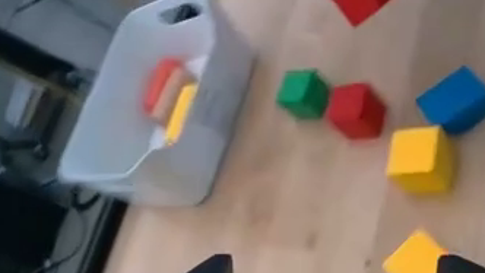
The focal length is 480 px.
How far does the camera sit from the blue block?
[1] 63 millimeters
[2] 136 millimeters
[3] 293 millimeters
[3]
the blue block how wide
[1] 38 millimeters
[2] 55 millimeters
[1]
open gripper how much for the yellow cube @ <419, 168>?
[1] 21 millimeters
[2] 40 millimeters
[2]
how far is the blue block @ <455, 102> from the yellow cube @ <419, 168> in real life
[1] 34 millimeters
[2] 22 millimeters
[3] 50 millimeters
[3]
